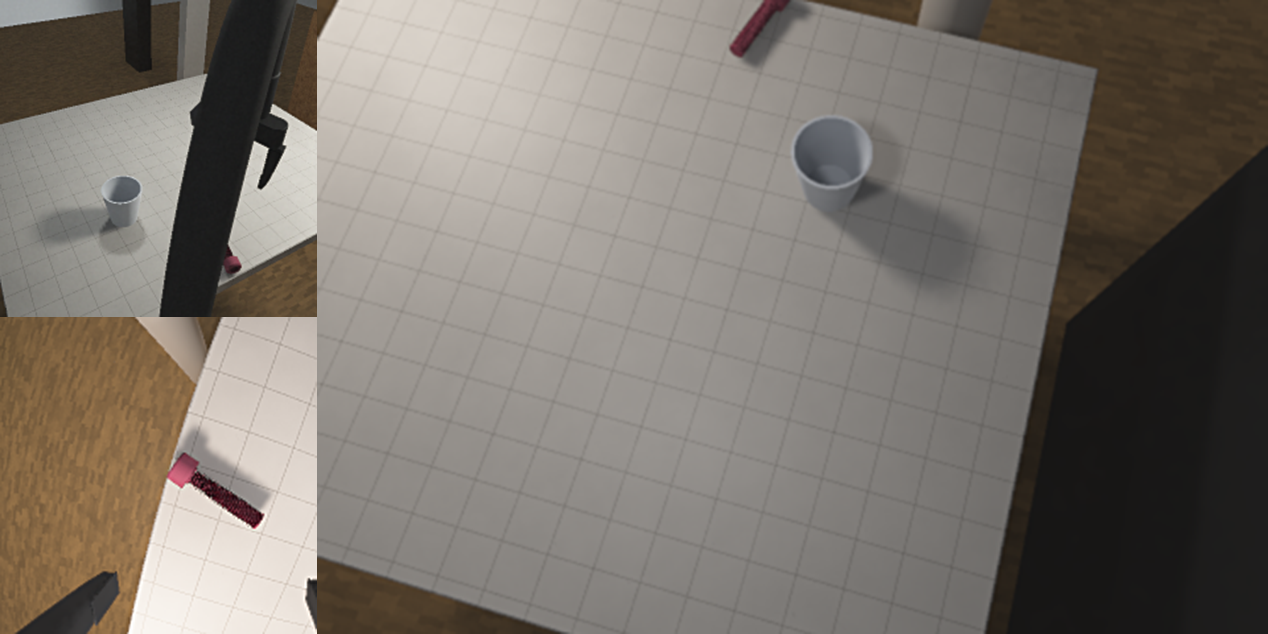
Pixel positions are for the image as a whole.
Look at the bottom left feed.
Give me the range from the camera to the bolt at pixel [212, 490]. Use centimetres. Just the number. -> 30.6
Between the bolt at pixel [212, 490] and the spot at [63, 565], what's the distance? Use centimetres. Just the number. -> 128.1
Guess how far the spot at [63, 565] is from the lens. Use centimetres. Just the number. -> 141.9
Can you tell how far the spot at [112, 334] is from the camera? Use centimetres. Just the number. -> 121.1
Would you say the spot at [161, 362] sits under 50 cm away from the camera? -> No.
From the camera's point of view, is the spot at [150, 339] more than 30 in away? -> Yes.
